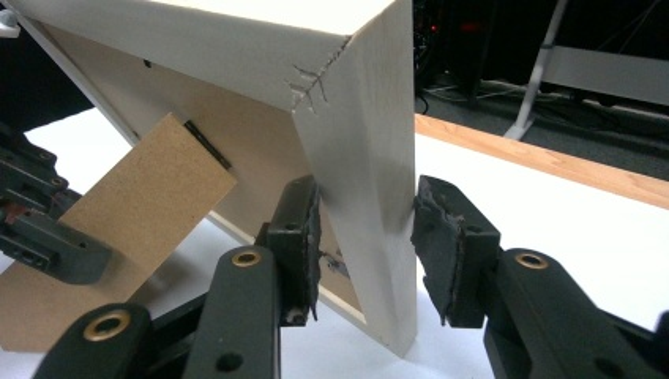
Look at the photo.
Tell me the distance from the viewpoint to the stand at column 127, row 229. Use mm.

approximately 180 millimeters

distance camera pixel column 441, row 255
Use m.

approximately 0.08 meters

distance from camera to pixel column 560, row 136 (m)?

approximately 1.56 meters

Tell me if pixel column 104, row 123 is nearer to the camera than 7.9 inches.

no

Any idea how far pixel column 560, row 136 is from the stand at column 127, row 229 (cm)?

approximately 181 centimeters

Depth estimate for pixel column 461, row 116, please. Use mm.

approximately 1737 millimeters

